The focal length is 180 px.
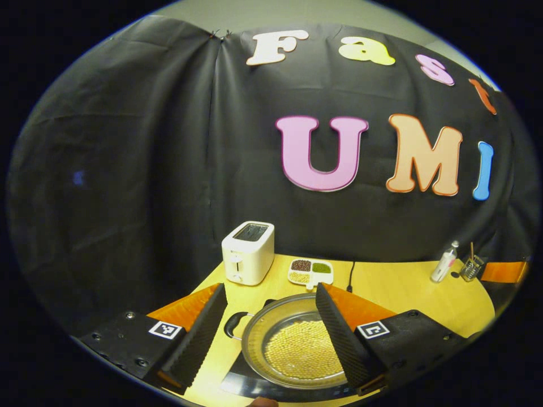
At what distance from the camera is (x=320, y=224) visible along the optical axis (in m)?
0.656

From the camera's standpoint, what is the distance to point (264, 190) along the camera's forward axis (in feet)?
2.280

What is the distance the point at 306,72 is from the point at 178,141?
577mm

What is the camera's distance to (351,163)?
1.823ft

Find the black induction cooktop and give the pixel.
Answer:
(248,384)

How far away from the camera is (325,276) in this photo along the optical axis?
554 millimetres

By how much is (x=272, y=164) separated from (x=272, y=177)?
0.182 ft

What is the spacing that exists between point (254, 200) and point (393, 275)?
2.131ft

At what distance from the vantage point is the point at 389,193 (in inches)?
21.00

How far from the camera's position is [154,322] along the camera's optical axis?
5.9 cm

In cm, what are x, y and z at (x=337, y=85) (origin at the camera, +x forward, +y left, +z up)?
(48.2, -23.5, 47.9)

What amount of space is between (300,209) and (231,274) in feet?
1.177

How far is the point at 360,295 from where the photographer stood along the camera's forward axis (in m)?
0.450

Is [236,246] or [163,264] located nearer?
[236,246]

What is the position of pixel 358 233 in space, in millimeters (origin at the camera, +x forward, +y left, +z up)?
(613, -327, -127)

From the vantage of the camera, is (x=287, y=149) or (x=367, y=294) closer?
(x=367, y=294)

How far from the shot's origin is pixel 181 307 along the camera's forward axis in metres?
0.090

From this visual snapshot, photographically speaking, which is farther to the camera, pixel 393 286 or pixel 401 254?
pixel 401 254
